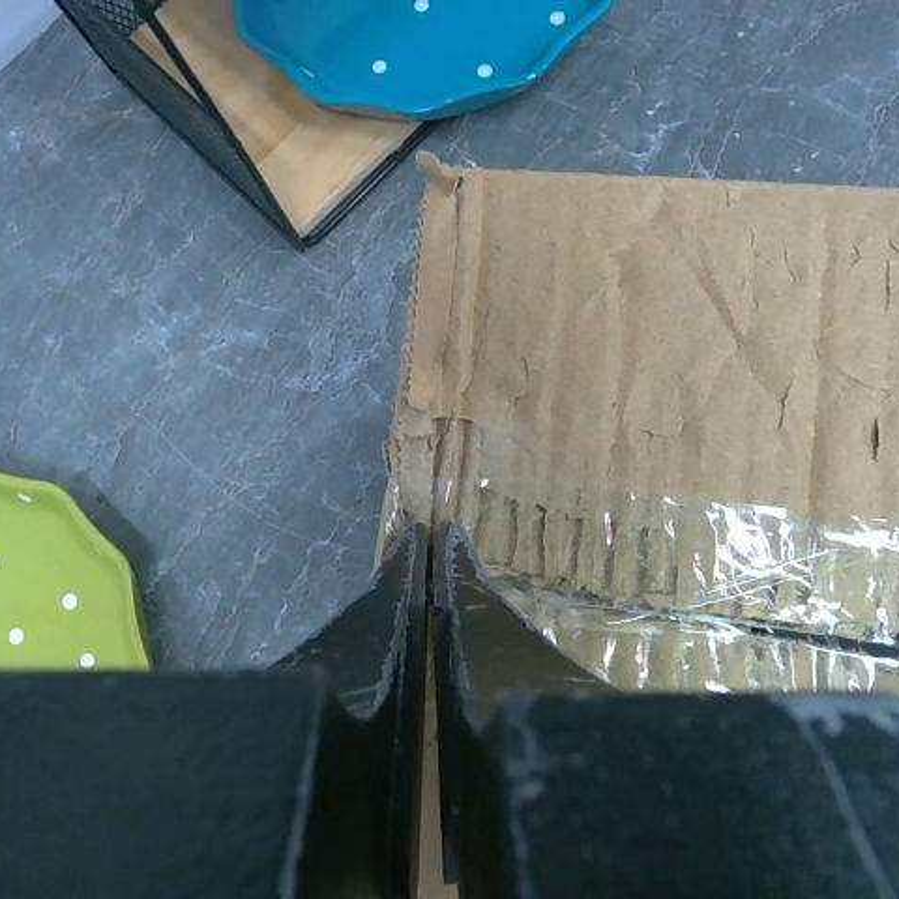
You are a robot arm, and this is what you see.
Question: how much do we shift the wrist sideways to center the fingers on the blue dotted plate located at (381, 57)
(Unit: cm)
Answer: 2.6cm to the left

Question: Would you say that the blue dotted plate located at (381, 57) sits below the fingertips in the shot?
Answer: no

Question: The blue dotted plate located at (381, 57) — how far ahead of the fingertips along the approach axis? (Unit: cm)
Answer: approximately 29.2cm

